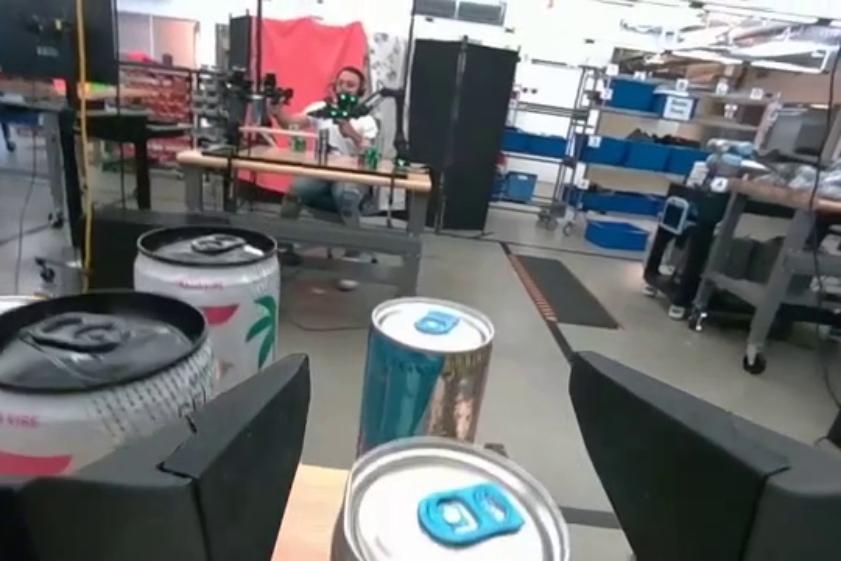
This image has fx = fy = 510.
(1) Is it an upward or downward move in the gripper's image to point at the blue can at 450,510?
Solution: down
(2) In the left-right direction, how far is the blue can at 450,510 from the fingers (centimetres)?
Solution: 0.2 centimetres right
